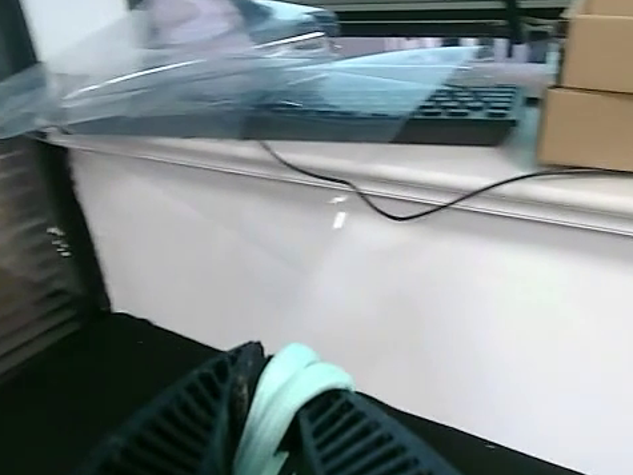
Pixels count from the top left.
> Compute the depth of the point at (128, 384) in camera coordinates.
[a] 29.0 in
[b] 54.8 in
a
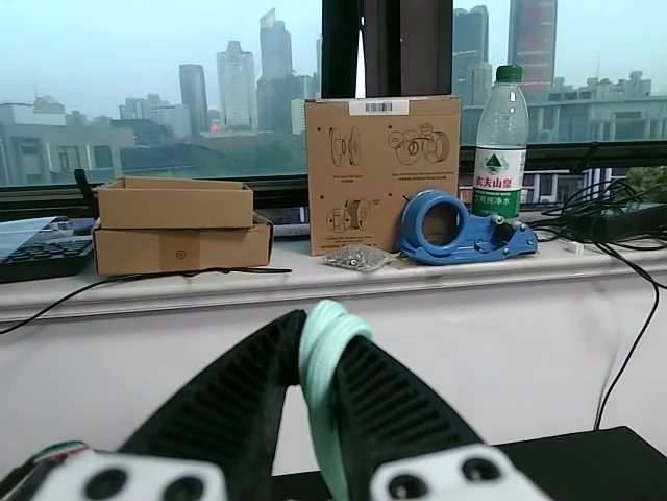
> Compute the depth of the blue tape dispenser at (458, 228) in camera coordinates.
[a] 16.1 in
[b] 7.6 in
a
